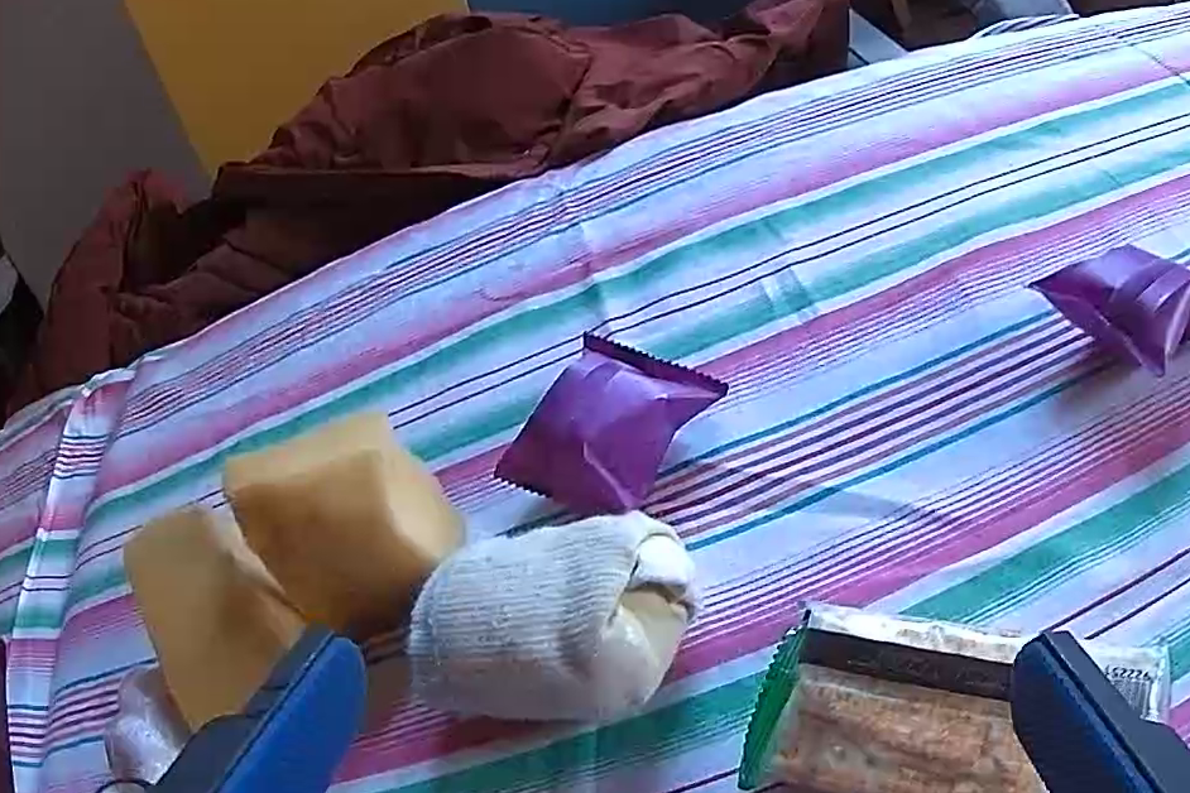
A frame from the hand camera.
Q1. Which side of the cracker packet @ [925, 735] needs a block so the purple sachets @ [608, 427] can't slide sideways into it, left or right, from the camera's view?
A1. Left

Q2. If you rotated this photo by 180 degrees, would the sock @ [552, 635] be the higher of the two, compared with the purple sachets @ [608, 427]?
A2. Yes

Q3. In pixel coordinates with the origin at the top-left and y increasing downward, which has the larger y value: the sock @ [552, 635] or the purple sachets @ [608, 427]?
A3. The sock

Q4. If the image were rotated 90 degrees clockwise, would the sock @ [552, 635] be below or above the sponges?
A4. Below

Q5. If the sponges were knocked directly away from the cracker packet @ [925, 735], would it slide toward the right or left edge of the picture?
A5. Left

